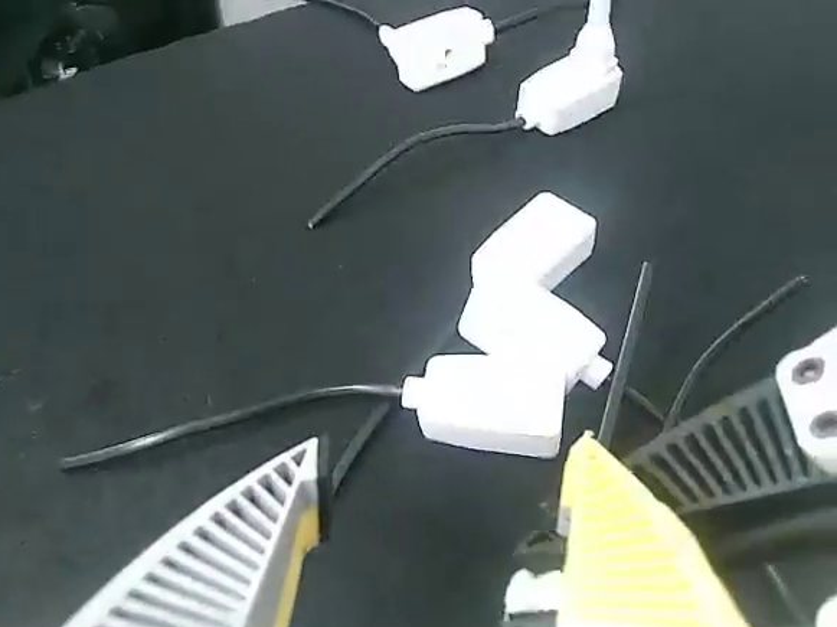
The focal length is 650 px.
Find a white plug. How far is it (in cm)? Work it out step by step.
Pixel: (441, 46)
Opposite edges: (392, 60), (493, 36)
Size in pixels = sqrt((493 - 392)^2 + (60 - 36)^2) = 104 px
True size ≈ 5.7 cm
Distance from the camera = focal length * true size / size in pixels = 650 * 5.7 / 104 = 35.6 cm
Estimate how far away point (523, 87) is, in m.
0.32
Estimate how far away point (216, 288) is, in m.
0.28
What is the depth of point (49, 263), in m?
0.29
